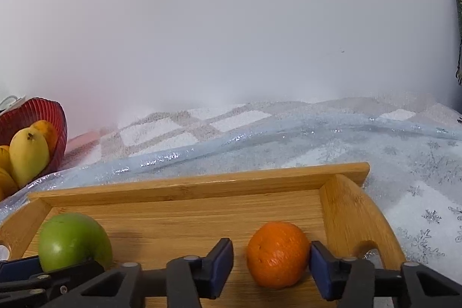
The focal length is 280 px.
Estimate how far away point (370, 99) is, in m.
0.468
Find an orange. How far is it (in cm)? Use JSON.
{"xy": [278, 254], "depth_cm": 14.9}
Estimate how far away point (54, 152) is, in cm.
32.7
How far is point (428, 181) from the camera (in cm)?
24.3
